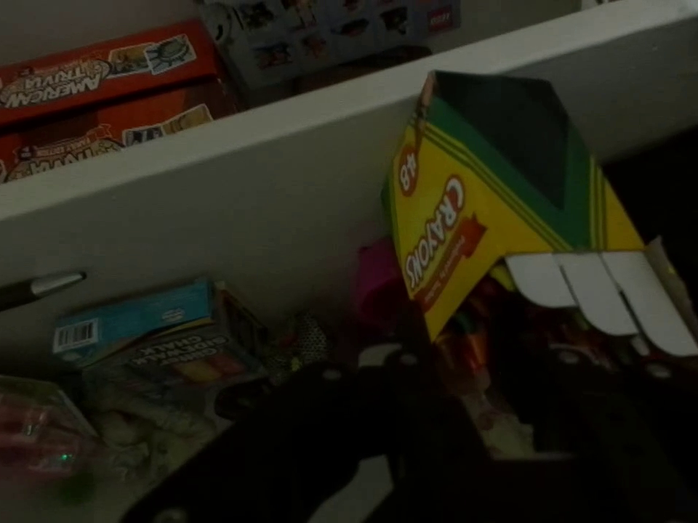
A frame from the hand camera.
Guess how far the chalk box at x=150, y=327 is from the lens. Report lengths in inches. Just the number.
10.6
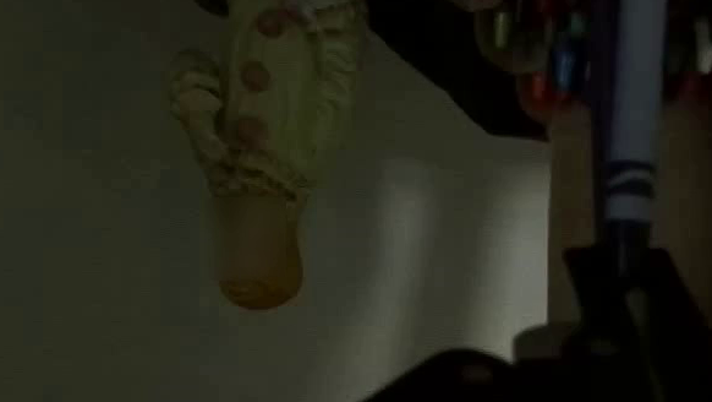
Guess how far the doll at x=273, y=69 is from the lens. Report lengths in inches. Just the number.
12.0
